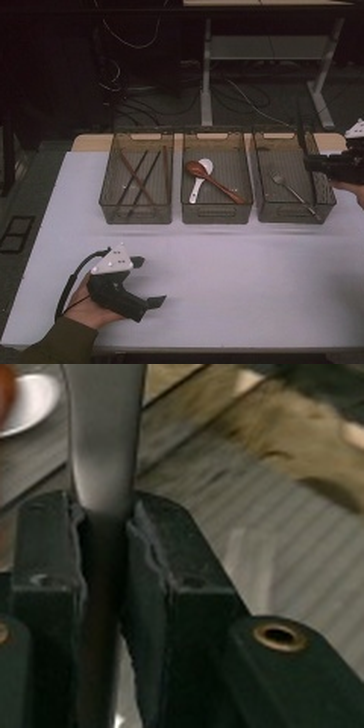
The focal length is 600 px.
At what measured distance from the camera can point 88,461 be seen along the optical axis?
0.273 ft

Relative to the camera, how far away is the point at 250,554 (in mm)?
335

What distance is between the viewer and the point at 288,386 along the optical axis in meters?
0.346

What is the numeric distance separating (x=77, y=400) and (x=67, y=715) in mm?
41

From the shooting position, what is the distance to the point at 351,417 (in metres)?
0.344

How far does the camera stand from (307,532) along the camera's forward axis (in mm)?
351

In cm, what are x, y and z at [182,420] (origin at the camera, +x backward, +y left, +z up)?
(-30.9, 0.1, 6.4)

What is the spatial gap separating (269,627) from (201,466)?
0.826 ft

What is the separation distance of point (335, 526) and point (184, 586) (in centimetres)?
29.5

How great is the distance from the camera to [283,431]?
367 millimetres

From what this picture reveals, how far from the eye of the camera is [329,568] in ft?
1.109

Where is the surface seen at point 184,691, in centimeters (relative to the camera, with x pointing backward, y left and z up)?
(-7.6, 0.0, -1.7)

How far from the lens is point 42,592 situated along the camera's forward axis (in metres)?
0.069

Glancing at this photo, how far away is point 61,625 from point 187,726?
0.067 feet

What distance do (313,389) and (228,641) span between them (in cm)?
29.8

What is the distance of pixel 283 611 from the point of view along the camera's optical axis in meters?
0.317

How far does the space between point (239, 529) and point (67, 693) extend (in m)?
0.276

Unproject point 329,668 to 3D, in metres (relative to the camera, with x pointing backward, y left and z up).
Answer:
(-0.069, -0.015, -0.013)
